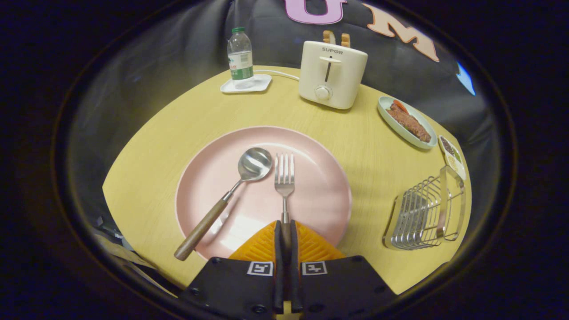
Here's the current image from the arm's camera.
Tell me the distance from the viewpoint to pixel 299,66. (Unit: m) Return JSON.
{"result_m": 0.519}
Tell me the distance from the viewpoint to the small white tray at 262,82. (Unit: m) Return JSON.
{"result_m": 0.360}
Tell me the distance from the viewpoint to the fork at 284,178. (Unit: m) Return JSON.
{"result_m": 0.186}
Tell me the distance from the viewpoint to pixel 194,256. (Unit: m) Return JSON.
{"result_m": 0.132}
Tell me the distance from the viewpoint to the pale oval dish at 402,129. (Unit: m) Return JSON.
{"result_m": 0.229}
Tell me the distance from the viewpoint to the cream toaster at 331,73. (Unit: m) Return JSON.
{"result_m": 0.209}
